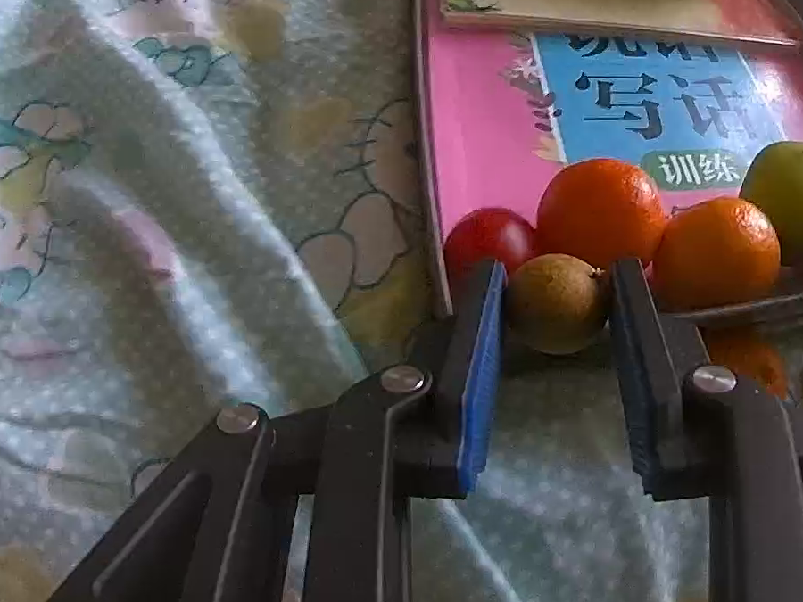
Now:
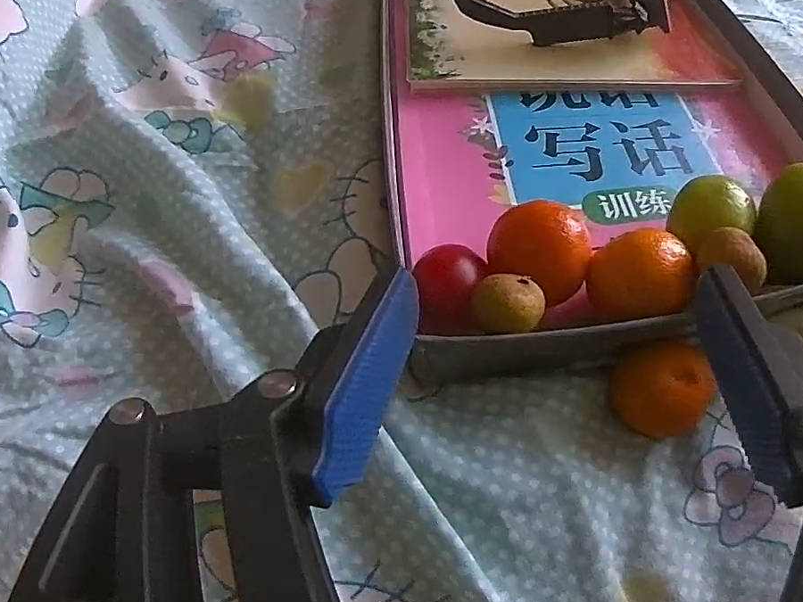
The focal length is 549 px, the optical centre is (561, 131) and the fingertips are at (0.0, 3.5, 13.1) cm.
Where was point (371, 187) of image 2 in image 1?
[395, 132]
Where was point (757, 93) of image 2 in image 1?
out of view
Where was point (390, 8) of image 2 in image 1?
out of view
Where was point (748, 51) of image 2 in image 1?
out of view
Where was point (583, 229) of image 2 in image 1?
[656, 195]
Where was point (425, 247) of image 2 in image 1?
[462, 207]
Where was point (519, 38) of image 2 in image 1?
out of view
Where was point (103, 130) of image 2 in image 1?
[85, 57]
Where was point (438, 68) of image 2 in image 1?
[477, 0]
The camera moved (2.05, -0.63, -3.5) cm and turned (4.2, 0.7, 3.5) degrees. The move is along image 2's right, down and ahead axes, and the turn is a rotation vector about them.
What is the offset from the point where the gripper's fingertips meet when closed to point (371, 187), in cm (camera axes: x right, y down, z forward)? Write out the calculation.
In image 1: (395, 132)
Lens distortion: too large to triangulate
Estimated depth ≈ 21.4 cm
Right of the camera ≈ -7.7 cm
Down from the camera ≈ 2.3 cm
Offset = (right, down, depth) - fingertips = (-7.7, 2.3, 21.4) - (0.0, 3.5, 13.1) = (-7.7, -1.2, 8.3) cm
Between the fingers? no
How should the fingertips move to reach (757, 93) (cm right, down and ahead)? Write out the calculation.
In image 1: out of view, so can't triangulate
Estimated depth ≈ 33.4 cm
Right of the camera ≈ 12.5 cm
Down from the camera ≈ -2.5 cm
Offset = (right, down, depth) - fingertips = (12.5, -2.5, 33.4) - (0.0, 3.5, 13.1) = (12.5, -6.0, 20.3) cm
Between the fingers? no
